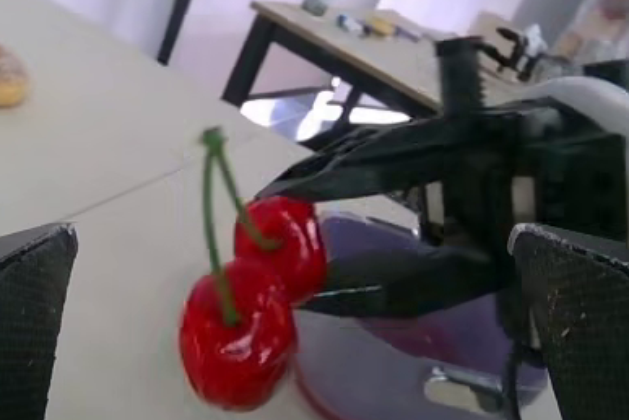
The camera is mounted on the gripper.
the red cherry at (238, 363) measured width: 0.024 m
the stem at (229, 315) depth estimate: 0.130 m
